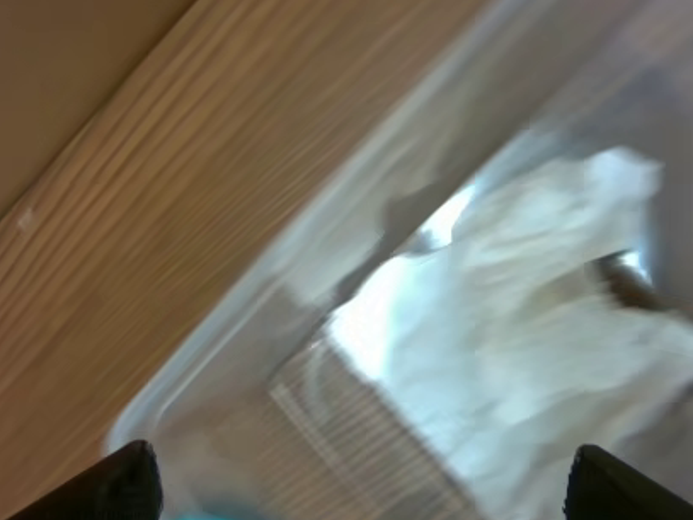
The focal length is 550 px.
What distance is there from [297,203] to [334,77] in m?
0.06

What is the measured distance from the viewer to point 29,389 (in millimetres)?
326

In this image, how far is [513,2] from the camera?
0.757ft

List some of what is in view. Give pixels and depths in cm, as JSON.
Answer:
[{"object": "crumpled white napkin", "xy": [537, 358], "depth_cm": 22.3}]

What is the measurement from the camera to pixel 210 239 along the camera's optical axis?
0.28m

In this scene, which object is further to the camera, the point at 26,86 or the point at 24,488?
the point at 24,488

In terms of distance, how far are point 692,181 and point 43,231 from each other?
1.067ft

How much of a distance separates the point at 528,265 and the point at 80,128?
9.67 inches

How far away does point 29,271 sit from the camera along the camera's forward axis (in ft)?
1.06

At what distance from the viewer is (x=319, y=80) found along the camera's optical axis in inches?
10.25

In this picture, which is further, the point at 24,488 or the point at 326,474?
the point at 24,488

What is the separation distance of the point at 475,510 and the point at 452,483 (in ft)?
0.05

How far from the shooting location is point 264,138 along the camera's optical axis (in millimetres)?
270

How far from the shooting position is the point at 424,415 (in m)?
0.25

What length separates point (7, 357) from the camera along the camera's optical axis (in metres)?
0.33

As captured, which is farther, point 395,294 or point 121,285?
point 121,285

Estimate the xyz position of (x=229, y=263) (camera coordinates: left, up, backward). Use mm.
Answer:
(59, -2, -280)

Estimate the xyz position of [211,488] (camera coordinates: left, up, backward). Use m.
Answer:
(0.071, -0.120, -0.289)
